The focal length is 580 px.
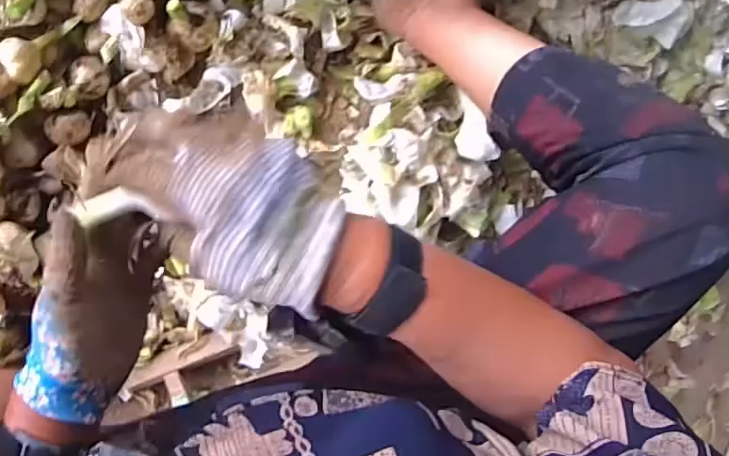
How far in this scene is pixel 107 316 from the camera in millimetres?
308

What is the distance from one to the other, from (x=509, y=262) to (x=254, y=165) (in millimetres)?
242

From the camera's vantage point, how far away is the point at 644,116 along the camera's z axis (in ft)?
1.398

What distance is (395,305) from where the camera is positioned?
0.320m

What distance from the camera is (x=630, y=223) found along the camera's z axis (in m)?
0.408

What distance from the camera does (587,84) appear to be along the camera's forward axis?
1.516 ft

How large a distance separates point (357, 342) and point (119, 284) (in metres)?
0.145

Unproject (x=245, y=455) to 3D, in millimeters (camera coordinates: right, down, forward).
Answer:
(-63, 132, 308)

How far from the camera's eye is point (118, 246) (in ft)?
1.070

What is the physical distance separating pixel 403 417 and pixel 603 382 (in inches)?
4.59

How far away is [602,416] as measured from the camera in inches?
11.54

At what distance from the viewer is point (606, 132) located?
0.442 metres

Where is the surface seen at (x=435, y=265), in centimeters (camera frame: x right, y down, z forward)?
(4.2, 2.2, 33.6)

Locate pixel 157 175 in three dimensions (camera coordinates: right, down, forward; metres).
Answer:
(-0.105, -0.025, 0.282)

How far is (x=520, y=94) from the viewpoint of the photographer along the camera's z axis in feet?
1.660
